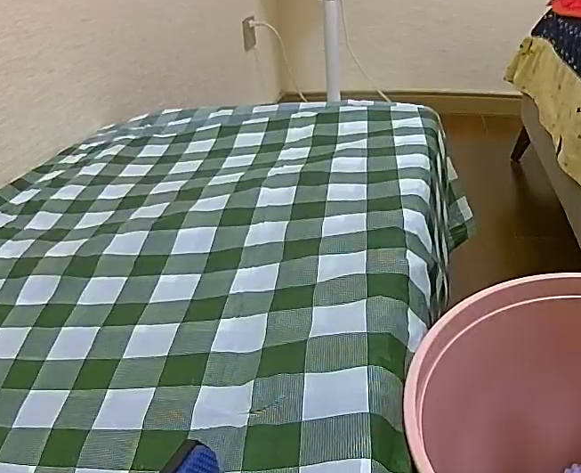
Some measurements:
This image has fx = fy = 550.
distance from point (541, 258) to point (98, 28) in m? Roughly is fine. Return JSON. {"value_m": 0.88}
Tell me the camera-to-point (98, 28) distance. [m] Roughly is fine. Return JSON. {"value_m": 0.75}
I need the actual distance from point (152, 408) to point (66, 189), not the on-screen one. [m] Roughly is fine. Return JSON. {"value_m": 0.36}
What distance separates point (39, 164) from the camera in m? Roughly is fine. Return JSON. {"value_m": 0.65}
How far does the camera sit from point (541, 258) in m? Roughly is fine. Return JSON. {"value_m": 0.96}
